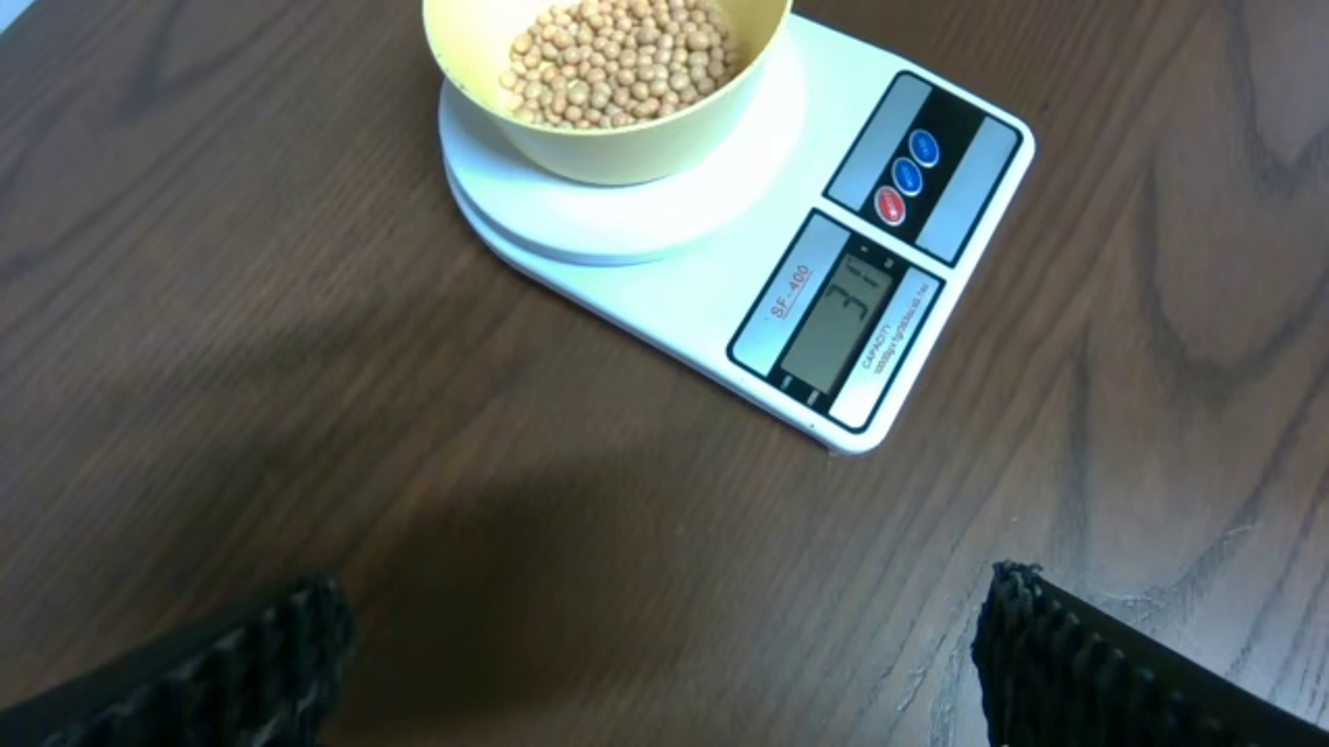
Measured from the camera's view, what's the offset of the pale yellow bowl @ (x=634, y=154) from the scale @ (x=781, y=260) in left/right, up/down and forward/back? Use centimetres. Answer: left by 5.2 centimeters / up by 2.8 centimeters / back by 3.3 centimeters
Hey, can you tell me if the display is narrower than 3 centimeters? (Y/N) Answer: Y
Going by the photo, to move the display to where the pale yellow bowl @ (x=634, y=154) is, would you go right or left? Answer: left
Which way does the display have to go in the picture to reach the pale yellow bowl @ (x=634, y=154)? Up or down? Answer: up
